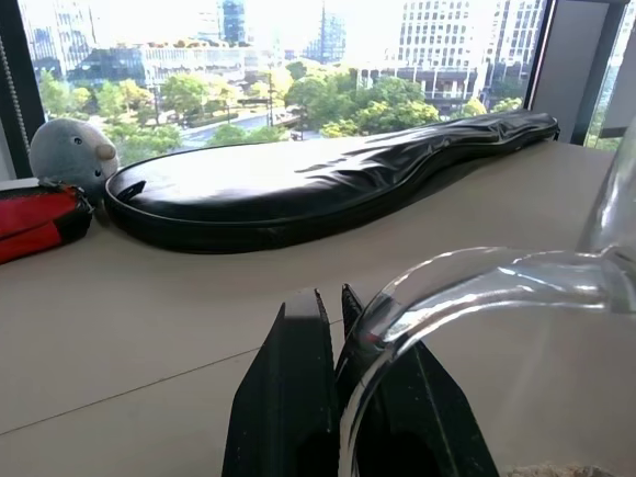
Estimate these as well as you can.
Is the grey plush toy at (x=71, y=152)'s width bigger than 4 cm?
yes
